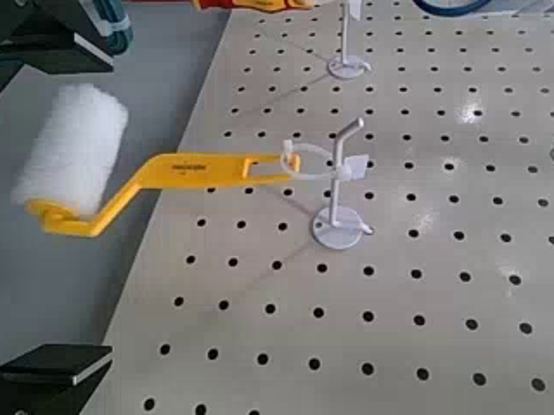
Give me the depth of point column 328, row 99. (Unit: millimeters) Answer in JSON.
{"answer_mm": 323}

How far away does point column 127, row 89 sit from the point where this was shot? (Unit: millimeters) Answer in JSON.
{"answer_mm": 415}

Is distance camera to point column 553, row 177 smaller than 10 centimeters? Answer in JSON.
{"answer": false}

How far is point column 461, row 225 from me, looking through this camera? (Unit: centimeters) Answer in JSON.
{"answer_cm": 23.9}

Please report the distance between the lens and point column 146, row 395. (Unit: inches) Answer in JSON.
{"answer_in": 8.1}

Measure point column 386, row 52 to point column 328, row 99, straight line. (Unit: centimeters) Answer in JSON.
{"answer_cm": 8.5}

